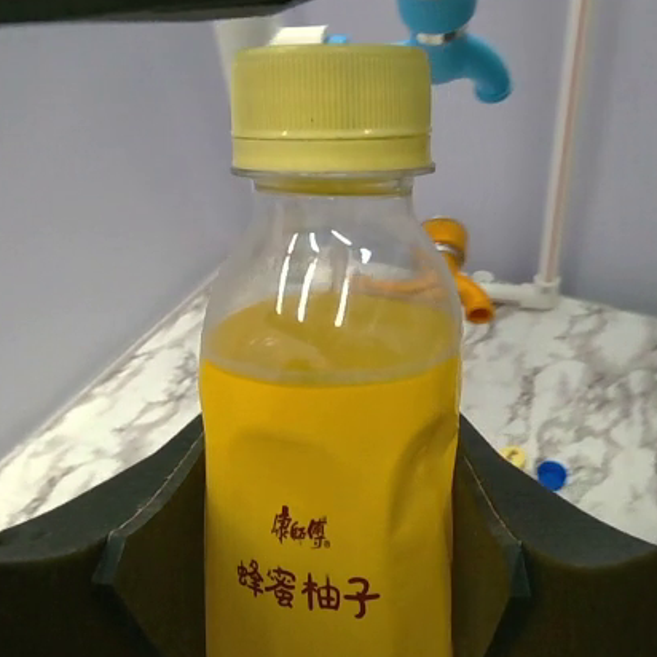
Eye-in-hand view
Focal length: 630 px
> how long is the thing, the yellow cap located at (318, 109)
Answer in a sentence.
The actual length of the yellow cap located at (318, 109) is close to 0.03 m.
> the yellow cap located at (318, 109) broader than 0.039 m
No
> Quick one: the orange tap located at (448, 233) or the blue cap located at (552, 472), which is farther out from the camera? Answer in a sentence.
Of the blue cap located at (552, 472) and the orange tap located at (448, 233), the one sitting further away is the blue cap.
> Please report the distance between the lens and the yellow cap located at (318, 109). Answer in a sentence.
The photo places the yellow cap located at (318, 109) at a depth of 0.09 m.
